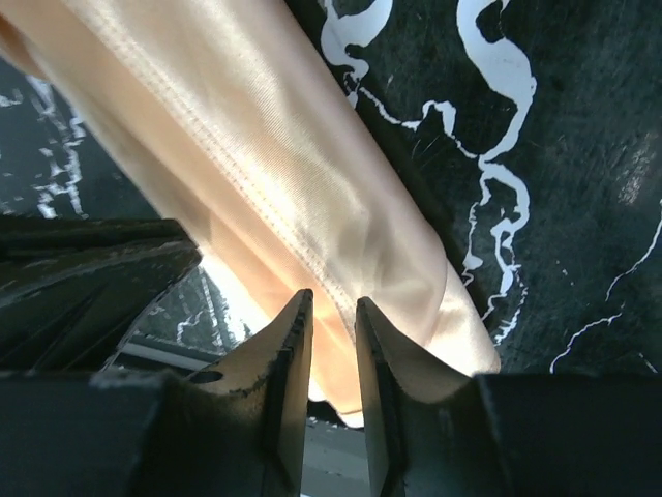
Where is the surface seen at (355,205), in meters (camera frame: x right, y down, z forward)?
(0.007, -0.016, 0.139)

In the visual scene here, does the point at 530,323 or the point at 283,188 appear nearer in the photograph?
the point at 283,188

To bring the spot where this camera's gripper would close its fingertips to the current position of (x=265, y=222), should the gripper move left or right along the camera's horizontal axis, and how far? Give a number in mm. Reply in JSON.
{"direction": "left", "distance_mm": 24}

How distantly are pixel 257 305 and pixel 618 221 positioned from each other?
0.142 metres

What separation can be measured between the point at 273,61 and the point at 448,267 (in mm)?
94

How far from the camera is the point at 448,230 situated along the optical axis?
152mm

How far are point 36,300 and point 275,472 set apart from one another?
0.077m

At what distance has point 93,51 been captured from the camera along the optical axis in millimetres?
135

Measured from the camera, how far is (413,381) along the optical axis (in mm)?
74

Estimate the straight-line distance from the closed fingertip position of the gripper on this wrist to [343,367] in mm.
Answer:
48

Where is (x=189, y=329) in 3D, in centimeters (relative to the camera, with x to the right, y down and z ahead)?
(-8.7, 4.6, 24.1)

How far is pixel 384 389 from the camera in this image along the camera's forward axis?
0.086 m

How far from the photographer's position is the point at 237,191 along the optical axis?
14.7cm

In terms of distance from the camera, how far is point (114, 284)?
12.5 cm

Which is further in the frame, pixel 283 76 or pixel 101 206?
pixel 101 206

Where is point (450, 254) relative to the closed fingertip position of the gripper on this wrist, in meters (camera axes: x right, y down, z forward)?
(0.047, -0.019, 0.009)

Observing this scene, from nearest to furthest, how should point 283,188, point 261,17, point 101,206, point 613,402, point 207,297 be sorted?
point 613,402, point 261,17, point 283,188, point 101,206, point 207,297

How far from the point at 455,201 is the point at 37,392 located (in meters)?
0.133

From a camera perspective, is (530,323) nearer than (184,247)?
No

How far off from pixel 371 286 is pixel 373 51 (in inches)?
3.18

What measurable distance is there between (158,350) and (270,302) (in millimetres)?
133

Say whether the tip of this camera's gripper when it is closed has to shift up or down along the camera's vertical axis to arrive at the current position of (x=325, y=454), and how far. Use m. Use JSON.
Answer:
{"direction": "down", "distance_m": 0.122}

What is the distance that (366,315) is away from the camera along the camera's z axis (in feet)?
0.409

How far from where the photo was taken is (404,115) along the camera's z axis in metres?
0.131

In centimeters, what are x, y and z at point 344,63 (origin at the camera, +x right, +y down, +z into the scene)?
(0.3, -5.9, 12.7)

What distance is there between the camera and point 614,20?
0.335ft

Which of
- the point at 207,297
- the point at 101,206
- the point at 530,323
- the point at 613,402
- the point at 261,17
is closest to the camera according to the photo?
the point at 613,402
